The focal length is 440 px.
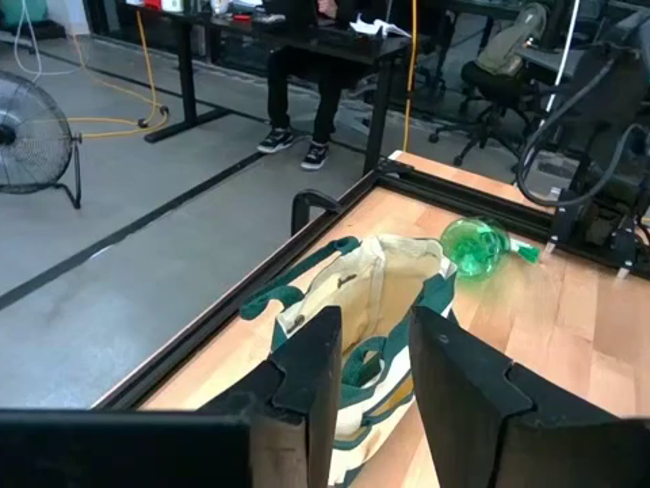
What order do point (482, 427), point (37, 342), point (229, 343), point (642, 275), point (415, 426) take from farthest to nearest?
point (37, 342)
point (642, 275)
point (229, 343)
point (415, 426)
point (482, 427)

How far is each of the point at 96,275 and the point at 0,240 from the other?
53.5 cm

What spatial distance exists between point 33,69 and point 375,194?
424.8 cm

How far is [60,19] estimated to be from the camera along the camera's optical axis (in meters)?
4.532

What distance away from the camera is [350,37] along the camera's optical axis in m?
2.209

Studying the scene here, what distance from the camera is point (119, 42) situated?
477.2cm

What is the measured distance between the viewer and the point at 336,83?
98.74 inches

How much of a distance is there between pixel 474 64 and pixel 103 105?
9.026ft

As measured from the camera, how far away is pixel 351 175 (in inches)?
107.64

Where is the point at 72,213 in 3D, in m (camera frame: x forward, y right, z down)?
(2.171, -1.244, -0.150)

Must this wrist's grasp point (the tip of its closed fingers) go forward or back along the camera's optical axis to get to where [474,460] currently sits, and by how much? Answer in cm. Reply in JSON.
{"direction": "back", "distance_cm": 4.2}

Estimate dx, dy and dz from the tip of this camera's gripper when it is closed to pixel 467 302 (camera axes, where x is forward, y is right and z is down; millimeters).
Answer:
(470, 178, 58)

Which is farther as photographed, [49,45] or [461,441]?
[49,45]

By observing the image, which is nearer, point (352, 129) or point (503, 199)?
point (503, 199)

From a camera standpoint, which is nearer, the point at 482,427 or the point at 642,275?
the point at 482,427

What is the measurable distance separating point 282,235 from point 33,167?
1.226 metres

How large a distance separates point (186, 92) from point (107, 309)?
196.6cm

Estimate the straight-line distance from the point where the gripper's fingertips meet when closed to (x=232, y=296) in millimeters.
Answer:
433

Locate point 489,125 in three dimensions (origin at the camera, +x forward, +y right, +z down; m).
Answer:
(3.200, 1.210, -0.871)

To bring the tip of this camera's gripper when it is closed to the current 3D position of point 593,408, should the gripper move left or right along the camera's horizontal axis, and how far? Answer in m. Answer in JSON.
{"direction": "right", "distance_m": 0.026}

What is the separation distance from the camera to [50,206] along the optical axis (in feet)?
7.212

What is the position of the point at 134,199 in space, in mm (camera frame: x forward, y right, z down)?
(2308, -996, -230)

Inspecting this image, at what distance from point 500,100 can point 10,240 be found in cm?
297.3

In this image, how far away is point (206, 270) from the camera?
1.888m

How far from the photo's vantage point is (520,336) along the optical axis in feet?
1.759

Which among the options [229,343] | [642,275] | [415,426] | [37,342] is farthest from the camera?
[37,342]

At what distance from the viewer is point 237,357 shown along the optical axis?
0.473 m
